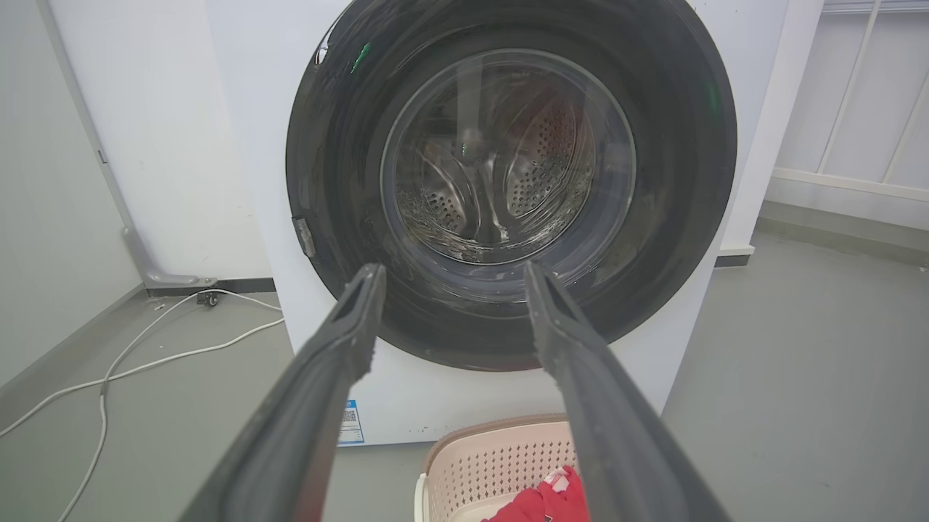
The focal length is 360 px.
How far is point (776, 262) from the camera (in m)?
1.221
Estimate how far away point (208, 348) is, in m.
0.908
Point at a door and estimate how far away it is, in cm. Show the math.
Pixel: (334, 189)
Endpoints: (287, 185), (730, 185)
Apparent size = 730 - 287 = 443 px
True size ≈ 48.3 cm
Distance from the camera = focal length × true size / apparent size = 360 × 48.3 / 443 = 39.3 cm
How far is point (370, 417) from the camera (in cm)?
58.7
